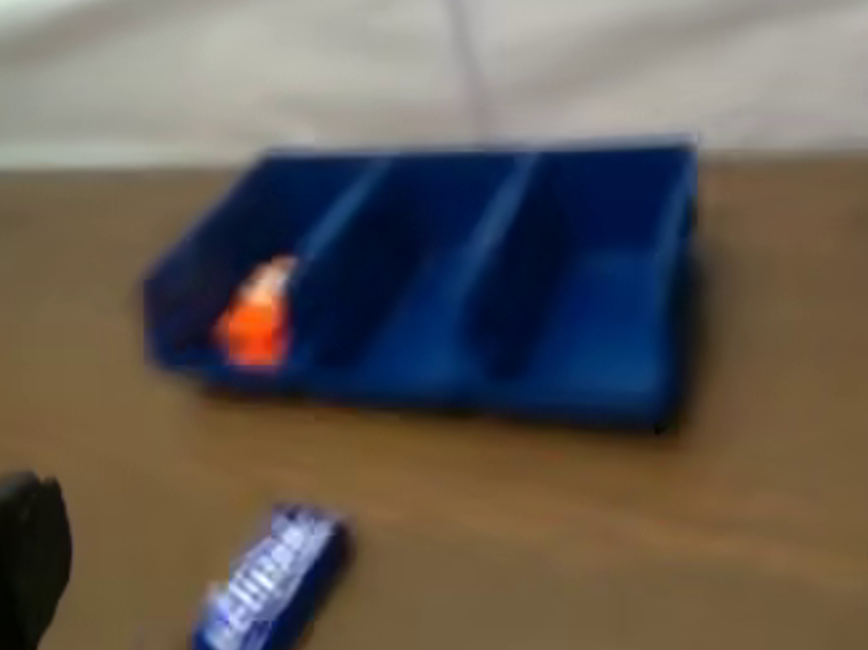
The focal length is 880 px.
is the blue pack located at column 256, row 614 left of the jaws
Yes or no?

yes

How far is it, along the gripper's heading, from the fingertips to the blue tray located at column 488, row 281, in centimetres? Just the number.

30

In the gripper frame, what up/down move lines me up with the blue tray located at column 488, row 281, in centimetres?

down by 16

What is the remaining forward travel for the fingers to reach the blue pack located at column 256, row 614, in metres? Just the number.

0.16

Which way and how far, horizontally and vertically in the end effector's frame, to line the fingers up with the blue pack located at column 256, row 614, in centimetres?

left by 9, down by 24

